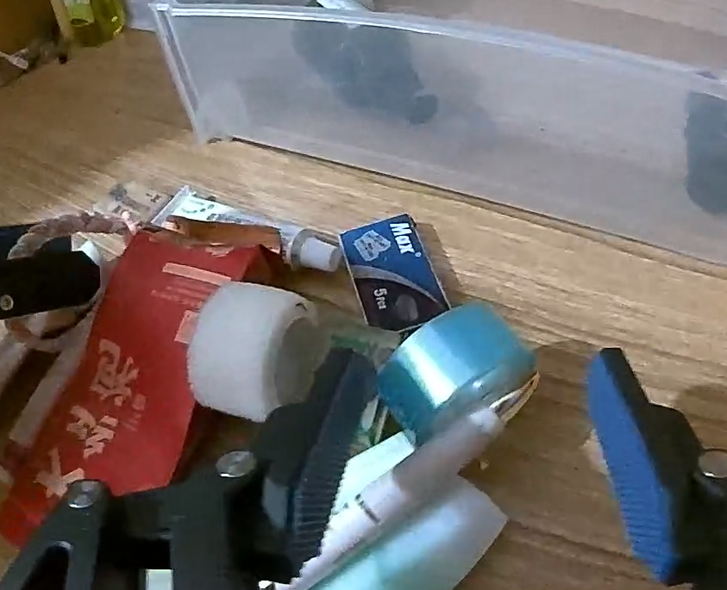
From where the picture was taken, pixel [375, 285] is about 17.8 centimetres away.
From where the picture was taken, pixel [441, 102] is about 17.0 centimetres away.
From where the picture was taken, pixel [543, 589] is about 11.8 centimetres away.
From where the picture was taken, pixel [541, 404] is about 15.0 centimetres away.
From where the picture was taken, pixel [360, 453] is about 14.0 centimetres away.
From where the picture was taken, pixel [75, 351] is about 17.1 centimetres away.
